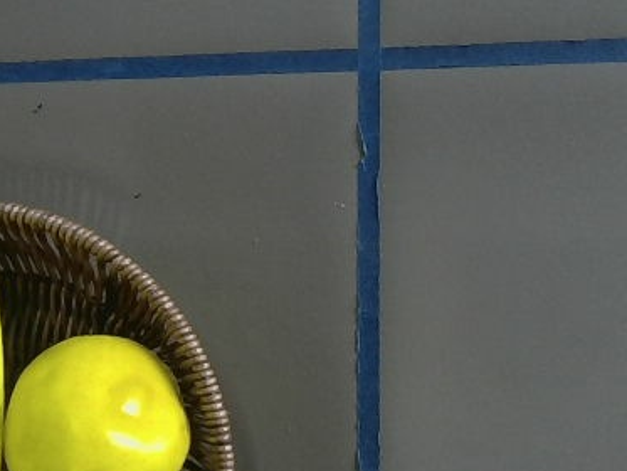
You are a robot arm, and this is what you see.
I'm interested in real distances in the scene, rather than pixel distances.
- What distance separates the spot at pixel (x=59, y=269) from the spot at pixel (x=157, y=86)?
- ~95 millimetres
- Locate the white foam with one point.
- I can't find the white foam in this picture.
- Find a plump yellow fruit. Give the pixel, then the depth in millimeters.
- (x=94, y=429), 295 millimetres
